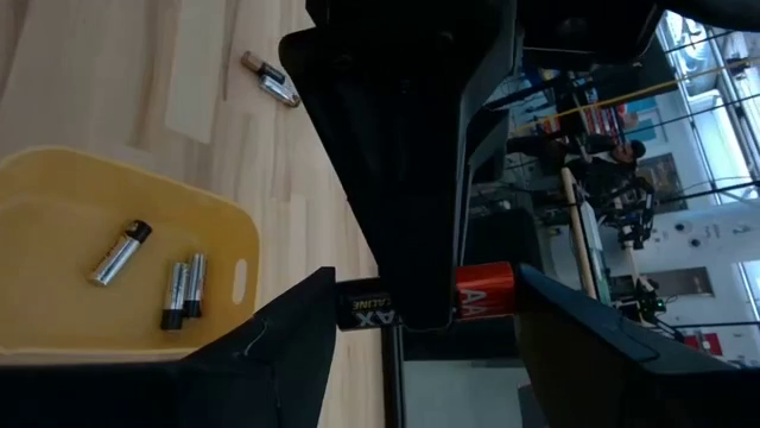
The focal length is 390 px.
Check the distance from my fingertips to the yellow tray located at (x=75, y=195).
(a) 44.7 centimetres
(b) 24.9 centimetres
(b)
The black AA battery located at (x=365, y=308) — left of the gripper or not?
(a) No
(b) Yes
(b)
